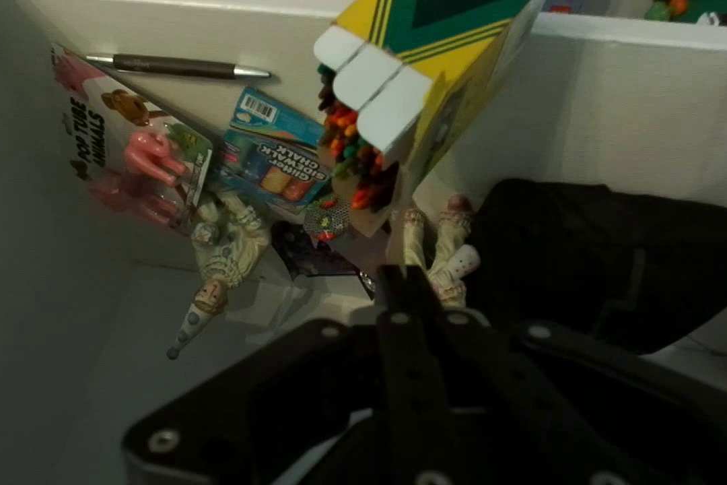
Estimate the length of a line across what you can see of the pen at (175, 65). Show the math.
Physical span ≈ 13.9 cm
Endpoints: (85, 58), (270, 74)
Apparent span = √((270 − 85)² + (74 − 58)²) = 186 px
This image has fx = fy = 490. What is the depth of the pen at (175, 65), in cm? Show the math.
Depth = focal length × physical span / apparent span = 490 × 13.9 / 186 = 36.6 cm
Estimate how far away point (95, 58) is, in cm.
35.9
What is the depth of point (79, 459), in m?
0.591
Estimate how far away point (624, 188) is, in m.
0.378
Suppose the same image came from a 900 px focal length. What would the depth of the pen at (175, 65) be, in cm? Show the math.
Depth = focal length × physical span / apparent span = 900 × 13.9 / 186 = 67.3 cm
